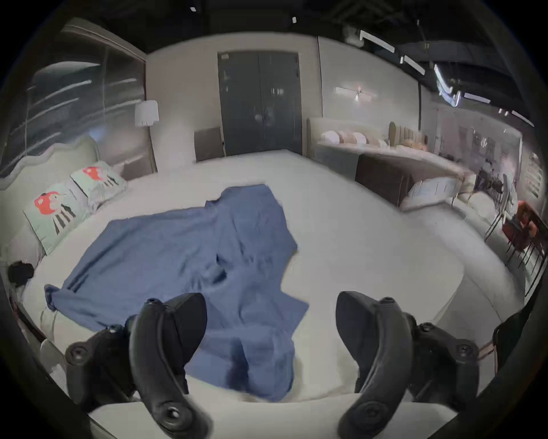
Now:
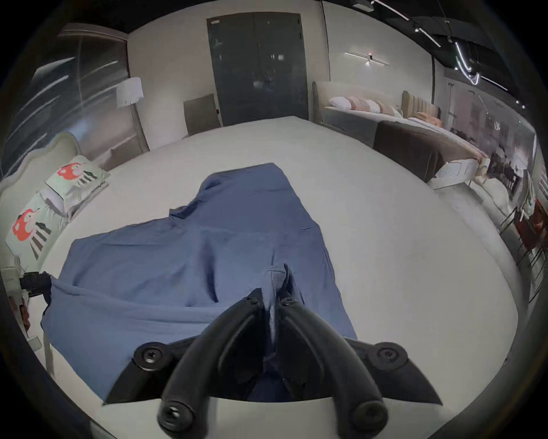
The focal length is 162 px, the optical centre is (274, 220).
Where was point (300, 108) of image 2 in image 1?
[295, 143]
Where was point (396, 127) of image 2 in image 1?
[376, 157]
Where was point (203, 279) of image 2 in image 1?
[228, 219]
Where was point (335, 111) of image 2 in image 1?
[325, 145]
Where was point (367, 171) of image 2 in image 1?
[322, 186]
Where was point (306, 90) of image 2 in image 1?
[301, 127]
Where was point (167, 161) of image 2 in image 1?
[188, 179]
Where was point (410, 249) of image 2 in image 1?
[332, 215]
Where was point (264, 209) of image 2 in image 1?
[258, 199]
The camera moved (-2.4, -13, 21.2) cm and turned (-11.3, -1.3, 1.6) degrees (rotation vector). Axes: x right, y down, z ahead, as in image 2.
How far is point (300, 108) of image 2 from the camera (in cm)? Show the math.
Match in image 1: (295, 143)
Lens distortion: too large to triangulate
Estimated depth ≈ 230.0 cm
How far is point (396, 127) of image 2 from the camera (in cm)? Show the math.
Match in image 1: (376, 157)
Lens distortion: too large to triangulate
Estimated depth ≈ 99.4 cm
